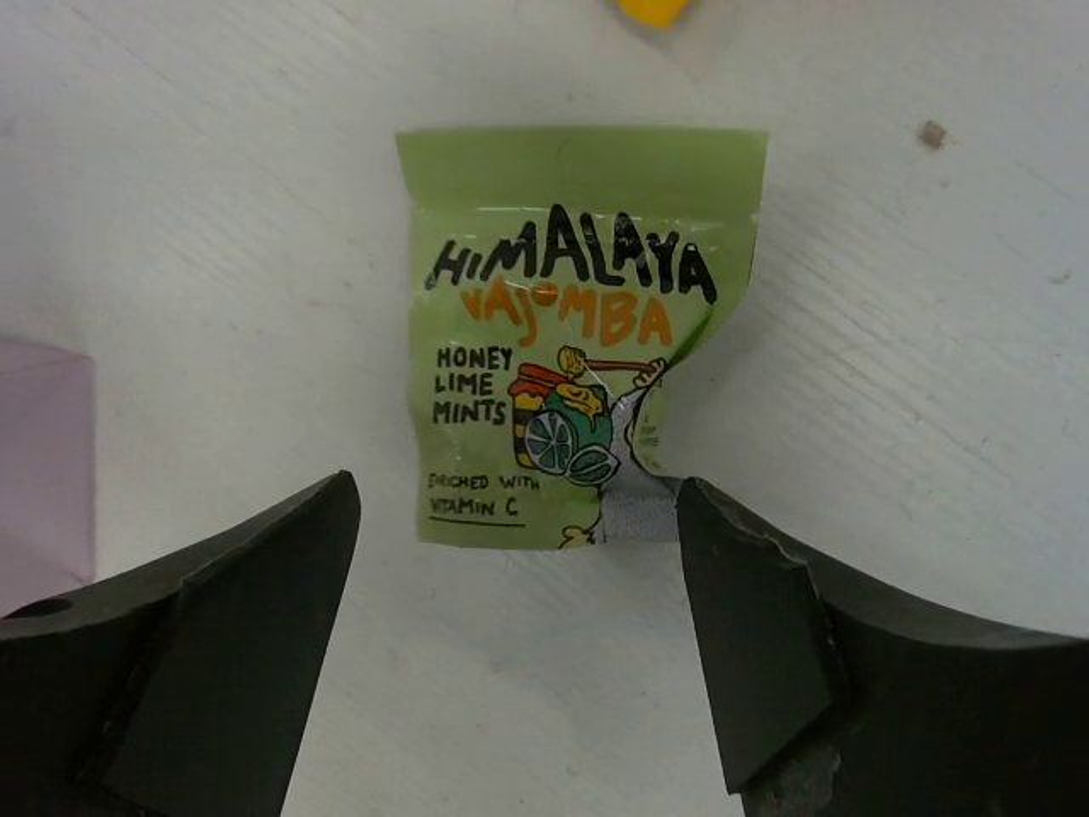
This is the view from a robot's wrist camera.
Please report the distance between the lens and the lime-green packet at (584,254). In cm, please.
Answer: 16 centimeters
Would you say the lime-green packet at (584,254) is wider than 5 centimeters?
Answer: yes
